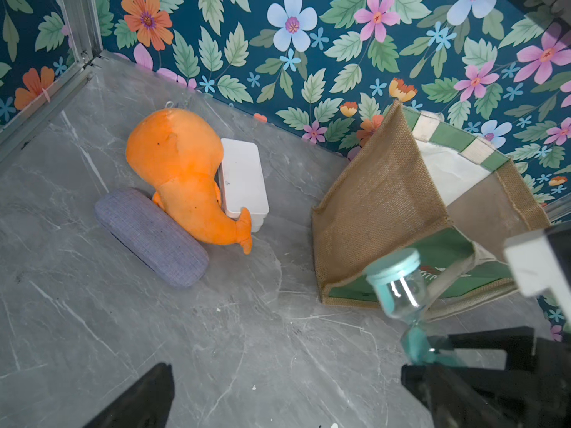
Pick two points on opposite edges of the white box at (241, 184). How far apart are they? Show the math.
Physical size ≈ 6.9 cm
Opposite edges: (220, 187), (264, 182)
Apparent size = √((264 − 220)² + (187 − 182)²) = 44 px
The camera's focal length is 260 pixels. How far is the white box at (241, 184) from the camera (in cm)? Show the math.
Depth = focal length × physical size ÷ apparent size = 260 × 6.9 ÷ 44 = 40.8 cm
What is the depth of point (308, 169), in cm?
55.9
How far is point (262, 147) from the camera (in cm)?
53.5
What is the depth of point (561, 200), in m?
0.75
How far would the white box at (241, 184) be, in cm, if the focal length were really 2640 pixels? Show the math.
Depth = focal length × physical size ÷ apparent size = 2640 × 6.9 ÷ 44 = 414.0 cm
